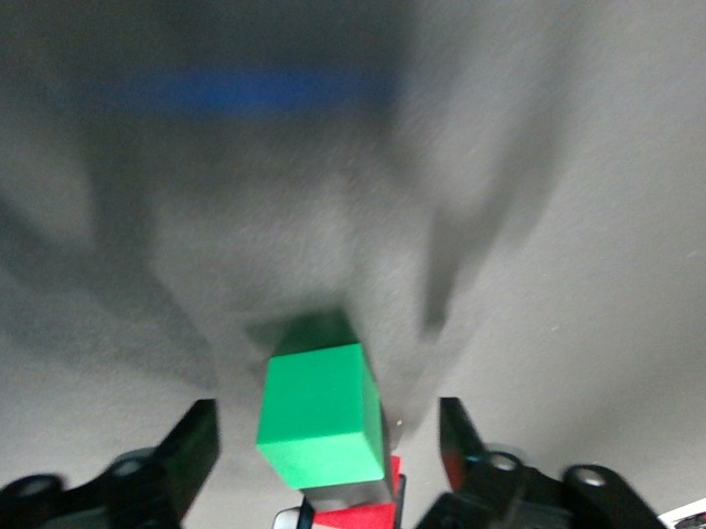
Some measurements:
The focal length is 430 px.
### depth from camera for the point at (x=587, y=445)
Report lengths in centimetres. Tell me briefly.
The point at (x=587, y=445) sits 25.1 centimetres from the camera.

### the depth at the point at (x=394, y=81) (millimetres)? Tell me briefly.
From the lens, the point at (x=394, y=81) is about 88 millimetres away.

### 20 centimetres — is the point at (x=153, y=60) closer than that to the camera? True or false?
true

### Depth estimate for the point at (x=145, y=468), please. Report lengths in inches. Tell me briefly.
From where the picture was taken, the point at (x=145, y=468) is about 4.2 inches away.

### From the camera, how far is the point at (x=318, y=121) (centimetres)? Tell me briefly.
From where the picture was taken, the point at (x=318, y=121) is about 9.4 centimetres away.

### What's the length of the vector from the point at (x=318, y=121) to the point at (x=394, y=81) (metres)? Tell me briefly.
Between the point at (x=318, y=121) and the point at (x=394, y=81), the distance is 0.018 metres.

